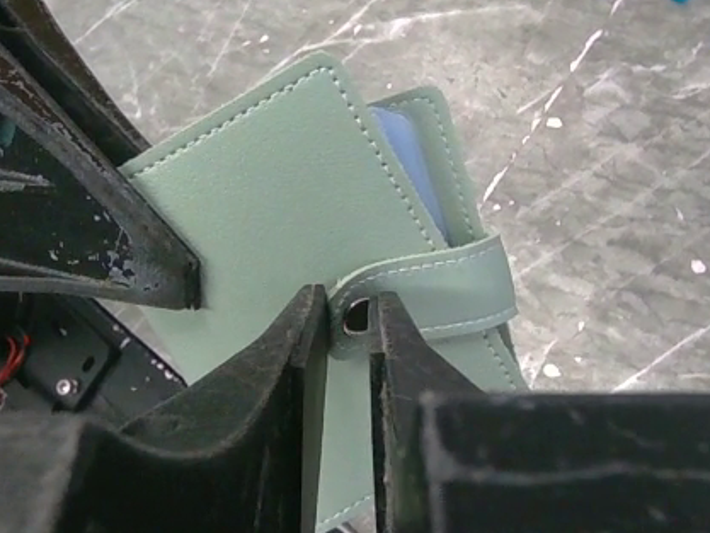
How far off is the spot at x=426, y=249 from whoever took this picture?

146 mm.

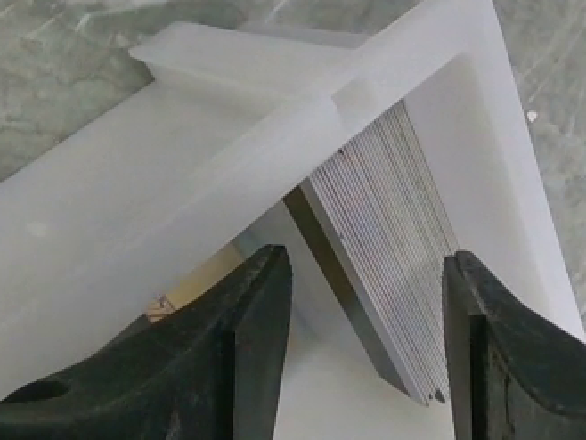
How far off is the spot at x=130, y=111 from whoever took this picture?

166 mm.

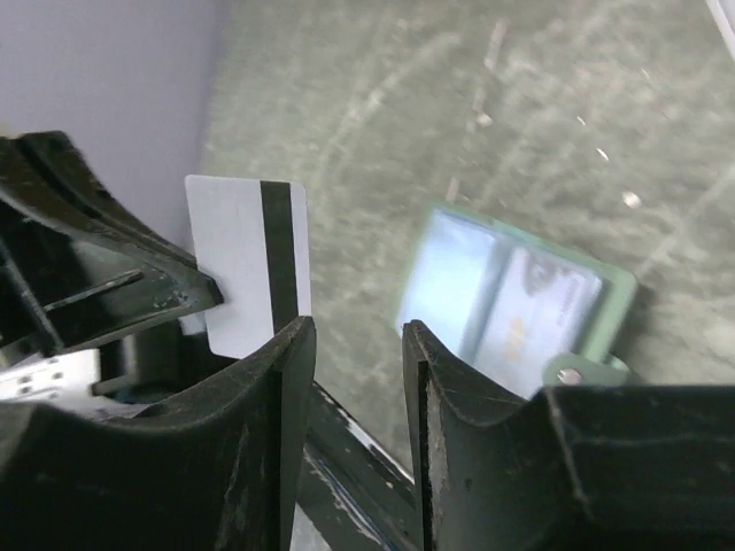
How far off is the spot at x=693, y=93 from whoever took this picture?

210 mm.

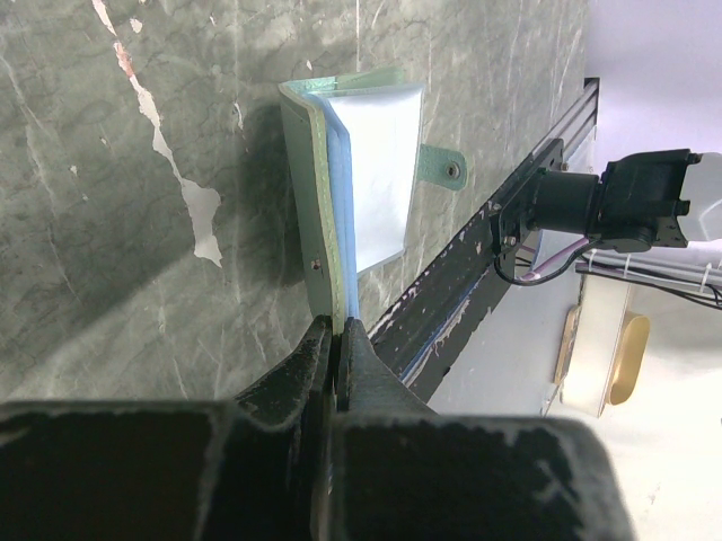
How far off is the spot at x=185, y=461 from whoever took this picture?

32 mm.

